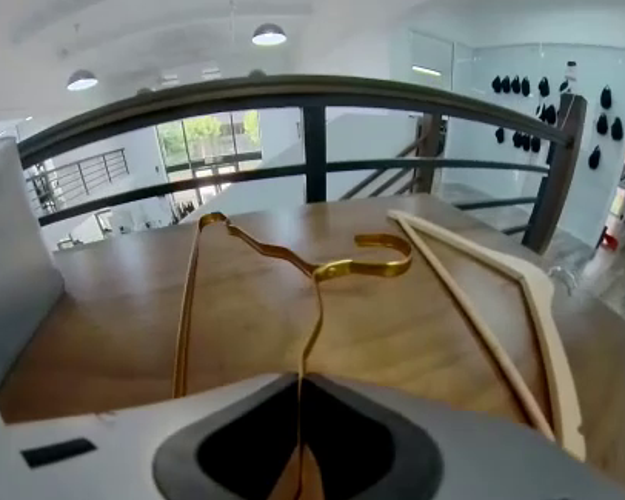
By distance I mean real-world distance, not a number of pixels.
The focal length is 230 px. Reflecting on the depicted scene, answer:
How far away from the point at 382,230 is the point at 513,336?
0.811 ft

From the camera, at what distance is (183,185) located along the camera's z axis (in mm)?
548

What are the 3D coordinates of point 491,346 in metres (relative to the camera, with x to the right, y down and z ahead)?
(0.161, 0.085, 0.170)

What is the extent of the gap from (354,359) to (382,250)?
7.28 inches

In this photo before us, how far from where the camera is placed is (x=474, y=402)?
133mm

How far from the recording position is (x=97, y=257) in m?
0.331

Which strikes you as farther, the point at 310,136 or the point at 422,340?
the point at 310,136

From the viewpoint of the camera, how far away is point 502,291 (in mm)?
232

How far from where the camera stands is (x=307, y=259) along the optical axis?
0.311 metres

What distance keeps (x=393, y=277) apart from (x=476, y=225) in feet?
0.875

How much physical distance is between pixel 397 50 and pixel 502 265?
362.8cm

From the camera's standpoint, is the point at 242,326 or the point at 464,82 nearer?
the point at 242,326

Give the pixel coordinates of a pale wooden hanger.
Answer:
[504,316]

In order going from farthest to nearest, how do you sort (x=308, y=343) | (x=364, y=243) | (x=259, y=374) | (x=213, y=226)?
(x=213, y=226)
(x=364, y=243)
(x=308, y=343)
(x=259, y=374)

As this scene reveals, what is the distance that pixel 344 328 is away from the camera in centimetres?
20.6

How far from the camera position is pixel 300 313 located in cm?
22.6

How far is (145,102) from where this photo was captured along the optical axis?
40.8cm

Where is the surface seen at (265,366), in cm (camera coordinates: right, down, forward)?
(-3.7, 9.5, 17.2)
